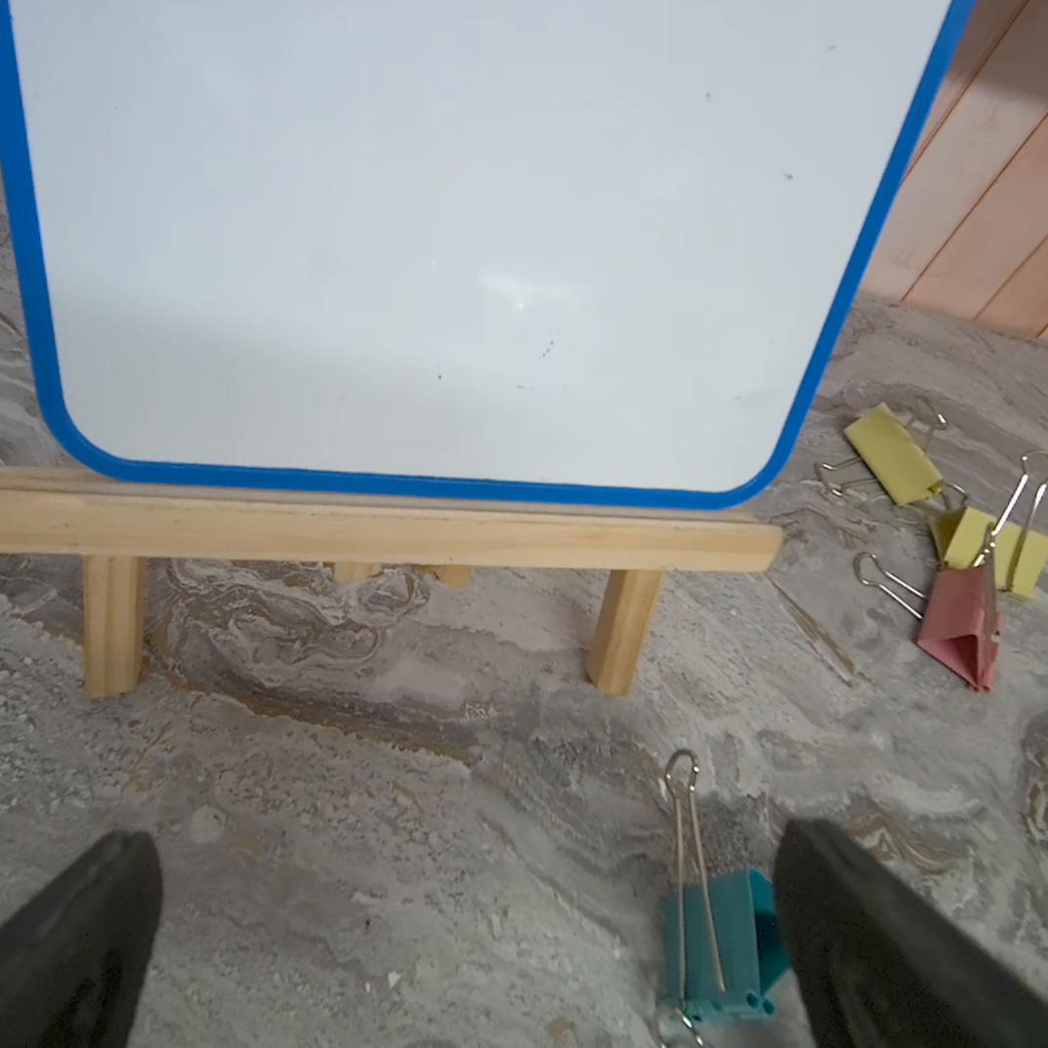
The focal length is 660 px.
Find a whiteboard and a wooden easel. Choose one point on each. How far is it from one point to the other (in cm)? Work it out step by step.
Whiteboard: at (455, 162), depth: about 14.7 cm
Wooden easel: at (45, 513), depth: about 15.7 cm
Gap across the image: about 12.3 cm
Depth gap = 15.7 - 14.7 = 1.0 cm
Total distance = sqrt(gap across the image^2 + depth gap^2) = sqrt(12.3^2 + 1.0^2) = 12.3 cm
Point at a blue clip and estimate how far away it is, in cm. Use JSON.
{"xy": [754, 956], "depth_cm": 16.9}
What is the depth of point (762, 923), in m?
0.178
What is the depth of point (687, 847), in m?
0.228
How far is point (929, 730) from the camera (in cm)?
27.8
